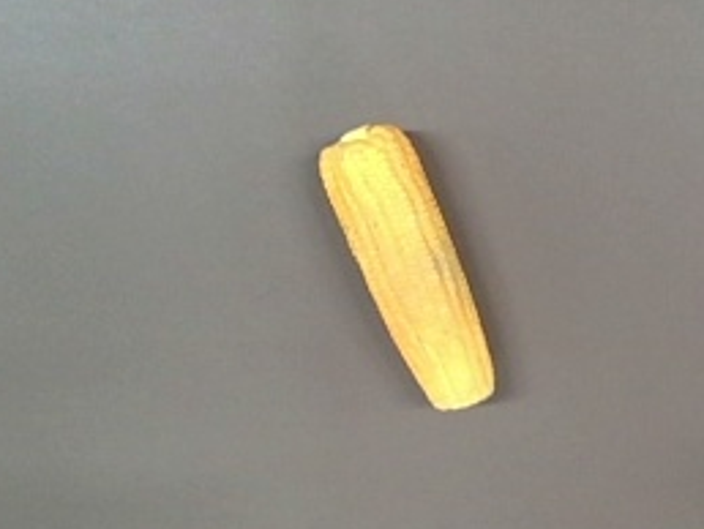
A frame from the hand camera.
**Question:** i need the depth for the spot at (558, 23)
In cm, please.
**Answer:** 55 centimetres, roughly.

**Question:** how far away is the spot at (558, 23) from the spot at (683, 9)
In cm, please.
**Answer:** Approximately 7 centimetres.

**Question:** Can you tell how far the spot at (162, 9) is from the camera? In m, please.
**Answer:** It's roughly 0.58 metres from the lens.

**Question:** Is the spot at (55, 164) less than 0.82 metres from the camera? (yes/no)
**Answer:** Yes

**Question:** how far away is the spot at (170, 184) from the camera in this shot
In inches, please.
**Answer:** I'd say 24 inches.

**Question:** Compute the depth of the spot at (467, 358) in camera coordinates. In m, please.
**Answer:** It's roughly 0.55 metres from the lens.

